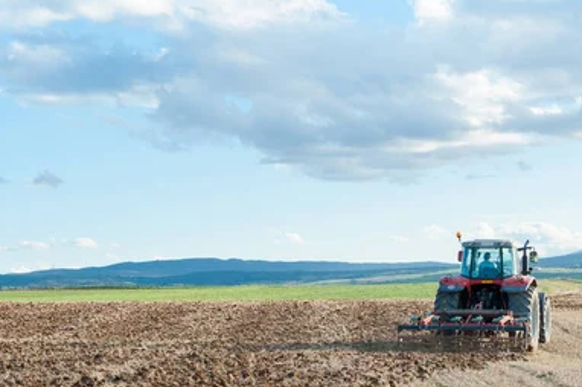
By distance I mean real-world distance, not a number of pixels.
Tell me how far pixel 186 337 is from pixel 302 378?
500 inches

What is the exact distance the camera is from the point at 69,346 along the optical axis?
26012 mm

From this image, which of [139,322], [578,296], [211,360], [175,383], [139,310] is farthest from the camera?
[578,296]

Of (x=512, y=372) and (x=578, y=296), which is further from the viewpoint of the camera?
(x=578, y=296)

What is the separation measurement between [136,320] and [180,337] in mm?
9566

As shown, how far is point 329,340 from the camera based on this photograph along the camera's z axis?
27.9 m

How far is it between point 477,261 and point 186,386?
11.8m

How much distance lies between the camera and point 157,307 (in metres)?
51.2

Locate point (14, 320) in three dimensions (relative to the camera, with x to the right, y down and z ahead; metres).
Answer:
(-11.42, 5.26, 39.01)

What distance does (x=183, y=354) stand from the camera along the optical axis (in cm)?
2343

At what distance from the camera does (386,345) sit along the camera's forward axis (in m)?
25.8

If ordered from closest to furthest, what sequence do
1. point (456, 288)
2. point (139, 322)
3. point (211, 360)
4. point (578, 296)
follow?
point (211, 360)
point (456, 288)
point (139, 322)
point (578, 296)

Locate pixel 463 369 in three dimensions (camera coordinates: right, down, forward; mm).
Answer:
(3573, 3645, 19976)

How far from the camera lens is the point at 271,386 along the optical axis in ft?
54.9

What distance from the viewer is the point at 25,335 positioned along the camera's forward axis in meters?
31.2

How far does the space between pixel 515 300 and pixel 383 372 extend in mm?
6867

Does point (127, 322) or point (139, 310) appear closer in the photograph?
point (127, 322)

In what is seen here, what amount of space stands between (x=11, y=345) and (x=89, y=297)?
1757 inches

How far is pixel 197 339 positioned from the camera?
29.3m

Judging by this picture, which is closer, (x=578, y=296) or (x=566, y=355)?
(x=566, y=355)

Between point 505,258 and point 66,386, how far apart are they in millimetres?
13300

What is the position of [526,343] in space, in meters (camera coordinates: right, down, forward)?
(5.90, 3.77, 24.31)

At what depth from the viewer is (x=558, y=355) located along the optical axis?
2424 centimetres
